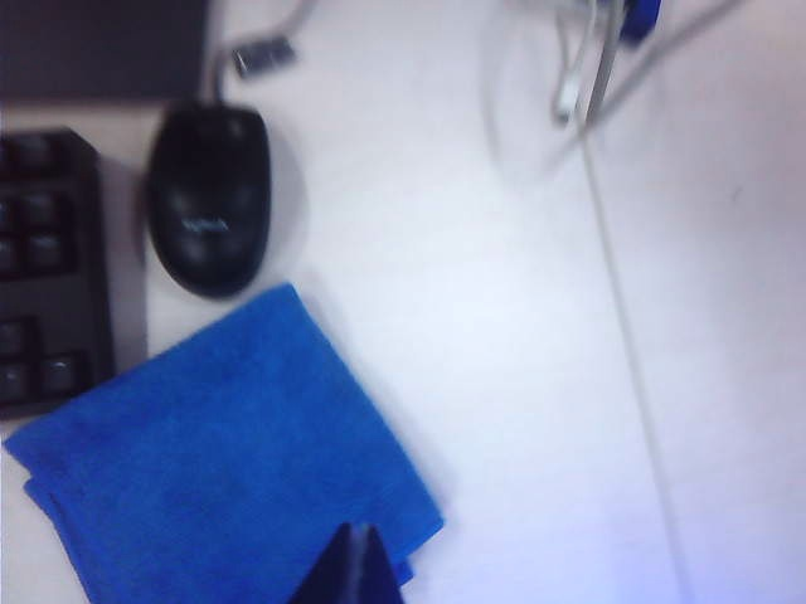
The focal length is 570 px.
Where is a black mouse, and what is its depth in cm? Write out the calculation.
Position in the image: (210, 196)
Edge pixels: (207, 102), (207, 298)
Apparent span = 298 - 102 = 196 px
Actual span ≈ 10.6 cm
Depth = focal length * actual span / apparent span = 570 * 10.6 / 196 = 30.8 cm
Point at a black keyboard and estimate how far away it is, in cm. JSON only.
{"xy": [49, 269], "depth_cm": 26.5}
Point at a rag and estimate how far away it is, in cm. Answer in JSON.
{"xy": [221, 459], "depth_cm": 27.4}
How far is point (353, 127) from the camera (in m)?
0.343
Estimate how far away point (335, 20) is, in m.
0.360
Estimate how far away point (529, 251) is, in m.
0.340
